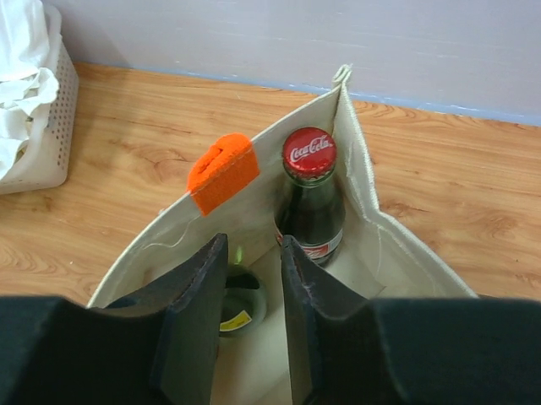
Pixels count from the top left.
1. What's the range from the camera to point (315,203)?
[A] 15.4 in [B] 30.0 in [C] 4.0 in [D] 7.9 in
D
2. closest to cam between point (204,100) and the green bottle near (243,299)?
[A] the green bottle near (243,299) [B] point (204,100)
A
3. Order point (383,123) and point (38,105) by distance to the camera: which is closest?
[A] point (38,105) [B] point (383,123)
A
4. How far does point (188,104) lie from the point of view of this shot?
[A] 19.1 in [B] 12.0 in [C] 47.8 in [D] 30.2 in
A
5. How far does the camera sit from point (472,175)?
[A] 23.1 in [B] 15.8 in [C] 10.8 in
B
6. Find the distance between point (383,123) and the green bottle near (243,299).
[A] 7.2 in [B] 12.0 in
B
